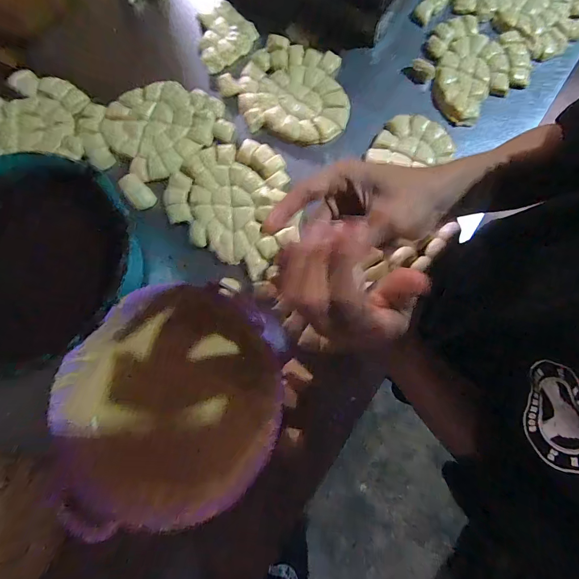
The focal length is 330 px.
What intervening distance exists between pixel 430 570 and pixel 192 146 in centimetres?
173.1

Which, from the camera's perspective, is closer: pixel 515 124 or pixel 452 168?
pixel 452 168

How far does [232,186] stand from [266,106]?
0.162 metres

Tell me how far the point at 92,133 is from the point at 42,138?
87mm

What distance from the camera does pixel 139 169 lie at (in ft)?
1.952

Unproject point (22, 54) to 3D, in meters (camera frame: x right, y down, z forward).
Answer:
(-0.537, -0.479, 0.695)

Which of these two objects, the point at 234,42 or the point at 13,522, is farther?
the point at 234,42

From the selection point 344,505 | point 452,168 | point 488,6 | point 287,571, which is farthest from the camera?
point 344,505

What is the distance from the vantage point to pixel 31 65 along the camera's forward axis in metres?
0.713

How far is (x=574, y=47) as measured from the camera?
566 millimetres

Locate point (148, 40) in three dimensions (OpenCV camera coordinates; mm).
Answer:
(-323, -576, 765)

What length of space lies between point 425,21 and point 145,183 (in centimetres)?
62.0

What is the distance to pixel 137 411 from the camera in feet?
1.614

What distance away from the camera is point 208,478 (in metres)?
0.465

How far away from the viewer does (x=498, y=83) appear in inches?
22.26

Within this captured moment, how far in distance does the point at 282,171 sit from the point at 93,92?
1.802 feet

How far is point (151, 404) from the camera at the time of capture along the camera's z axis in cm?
50.1

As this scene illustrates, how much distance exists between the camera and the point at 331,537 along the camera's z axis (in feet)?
4.631

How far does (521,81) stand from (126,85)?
0.863 meters

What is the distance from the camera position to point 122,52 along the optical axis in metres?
0.766

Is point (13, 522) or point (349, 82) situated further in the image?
point (349, 82)

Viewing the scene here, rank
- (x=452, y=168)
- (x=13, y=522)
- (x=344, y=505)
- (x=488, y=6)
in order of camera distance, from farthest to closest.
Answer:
1. (x=344, y=505)
2. (x=488, y=6)
3. (x=13, y=522)
4. (x=452, y=168)

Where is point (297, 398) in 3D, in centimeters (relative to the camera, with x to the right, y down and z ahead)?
(1.5, 16.3, 51.5)
